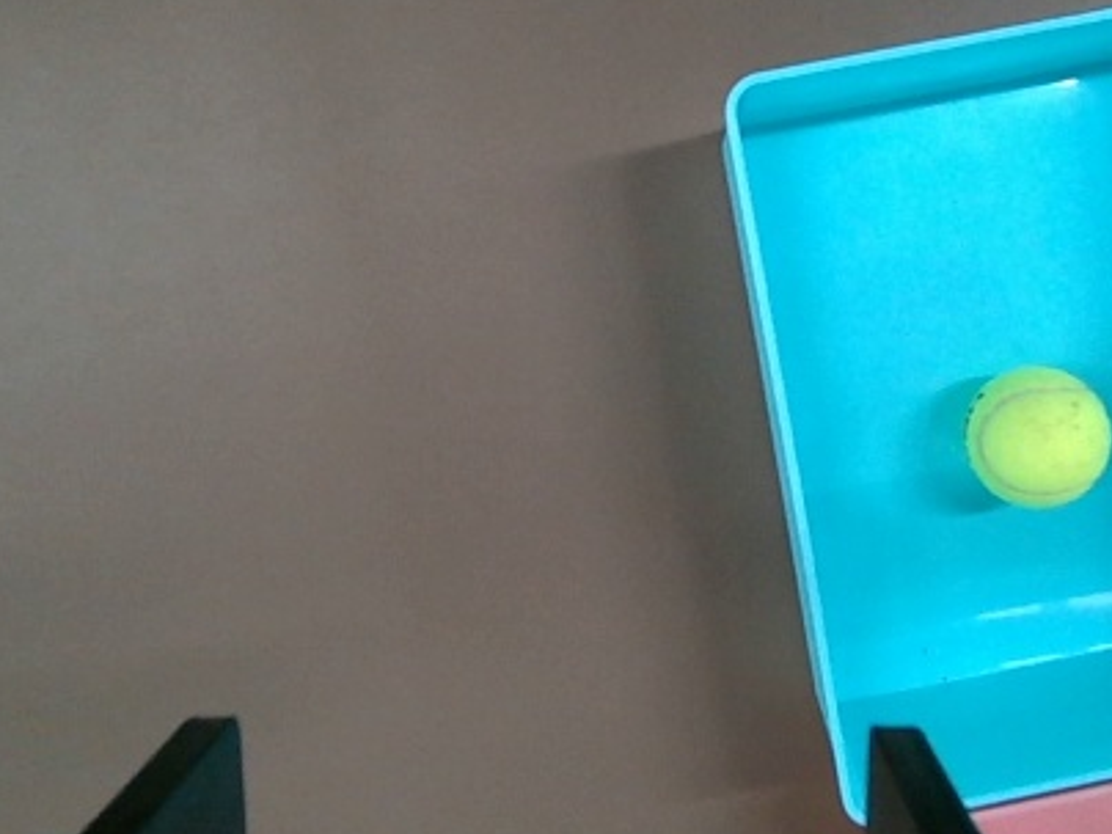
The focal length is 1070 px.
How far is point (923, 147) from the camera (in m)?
0.522
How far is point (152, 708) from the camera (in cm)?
53.1
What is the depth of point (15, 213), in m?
0.508
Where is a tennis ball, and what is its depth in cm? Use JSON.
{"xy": [1039, 439], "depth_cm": 47.5}
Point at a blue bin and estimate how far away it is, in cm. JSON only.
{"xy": [772, 386], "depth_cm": 45.0}
